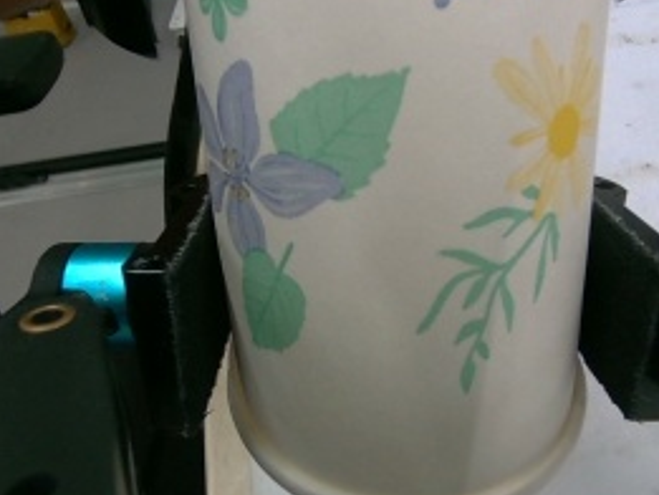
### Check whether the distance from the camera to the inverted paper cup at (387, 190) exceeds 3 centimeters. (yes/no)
Yes

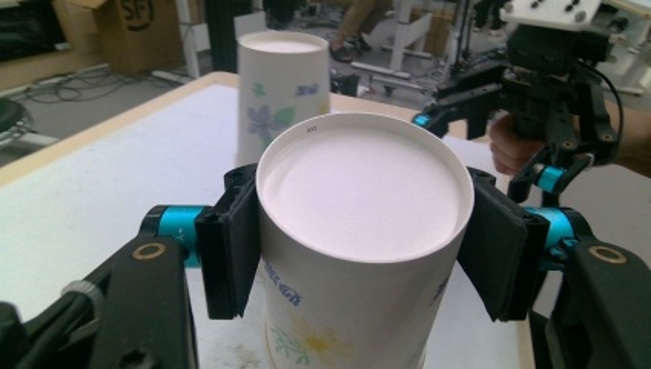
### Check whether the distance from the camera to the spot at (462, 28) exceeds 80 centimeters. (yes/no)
Yes

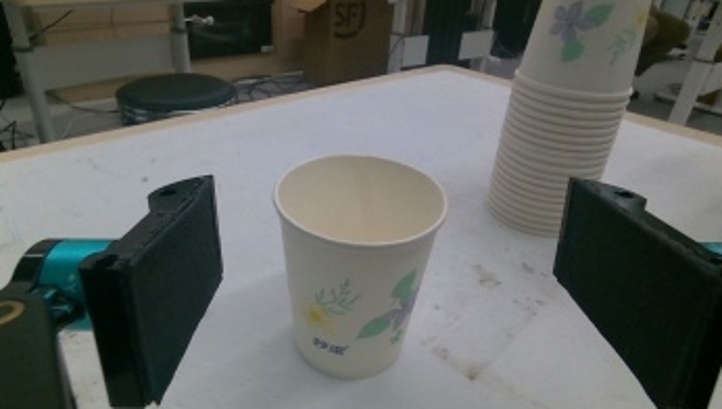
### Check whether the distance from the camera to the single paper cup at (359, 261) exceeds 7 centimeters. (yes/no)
Yes

